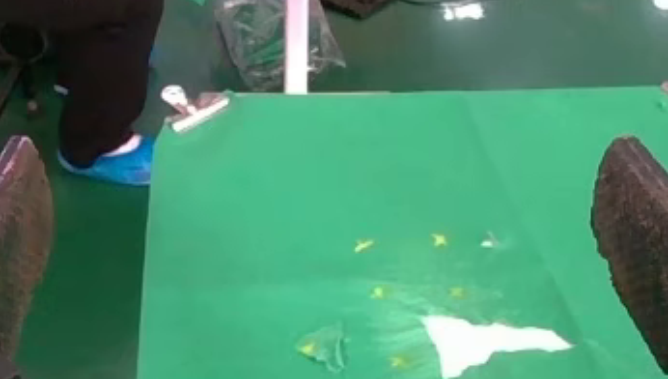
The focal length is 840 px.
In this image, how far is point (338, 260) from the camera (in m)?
0.745

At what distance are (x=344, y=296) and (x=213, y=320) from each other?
0.362 ft

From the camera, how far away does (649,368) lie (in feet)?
2.201

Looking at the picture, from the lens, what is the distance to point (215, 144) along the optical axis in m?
0.870

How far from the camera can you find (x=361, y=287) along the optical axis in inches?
28.42

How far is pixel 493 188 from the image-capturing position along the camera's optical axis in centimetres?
83.2

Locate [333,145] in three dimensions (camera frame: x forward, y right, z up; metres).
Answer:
(0.879, -0.002, 0.046)

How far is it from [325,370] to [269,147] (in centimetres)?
28.7

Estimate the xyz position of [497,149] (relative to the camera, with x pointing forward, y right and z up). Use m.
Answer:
(0.883, 0.166, 0.042)

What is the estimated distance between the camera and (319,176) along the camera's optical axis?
0.835 metres

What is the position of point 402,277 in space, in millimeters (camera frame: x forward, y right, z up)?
(731, 56, -73)

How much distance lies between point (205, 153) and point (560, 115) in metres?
0.392

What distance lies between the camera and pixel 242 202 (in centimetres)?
80.2

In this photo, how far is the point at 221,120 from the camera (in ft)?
2.965

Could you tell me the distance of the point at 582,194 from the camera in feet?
2.729

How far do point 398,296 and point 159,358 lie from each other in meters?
0.201
